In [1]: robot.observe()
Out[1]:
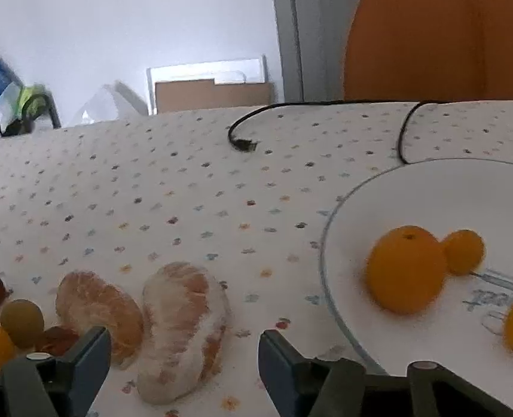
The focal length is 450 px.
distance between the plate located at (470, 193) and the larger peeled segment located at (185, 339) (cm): 19.0
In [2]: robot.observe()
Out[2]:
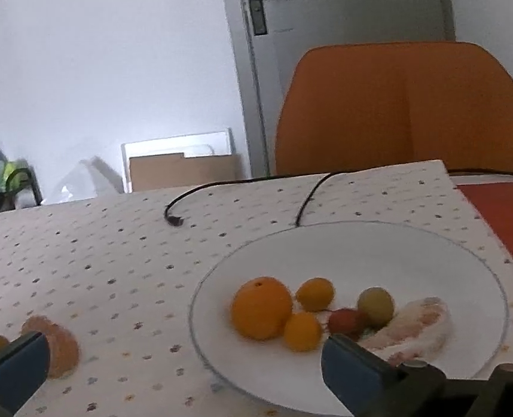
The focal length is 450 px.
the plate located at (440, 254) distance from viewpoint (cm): 31.0
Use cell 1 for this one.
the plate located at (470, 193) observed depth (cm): 25.7
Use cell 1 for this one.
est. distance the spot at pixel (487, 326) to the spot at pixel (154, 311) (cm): 16.6
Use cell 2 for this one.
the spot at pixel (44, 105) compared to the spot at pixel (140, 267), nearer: spot at pixel (140, 267)
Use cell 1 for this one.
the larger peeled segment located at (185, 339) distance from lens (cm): 19.1
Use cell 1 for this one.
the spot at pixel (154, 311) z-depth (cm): 21.4
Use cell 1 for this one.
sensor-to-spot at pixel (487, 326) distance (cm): 19.3
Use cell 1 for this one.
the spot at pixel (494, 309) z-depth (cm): 20.2
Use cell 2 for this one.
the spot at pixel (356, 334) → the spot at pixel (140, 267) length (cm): 22.2
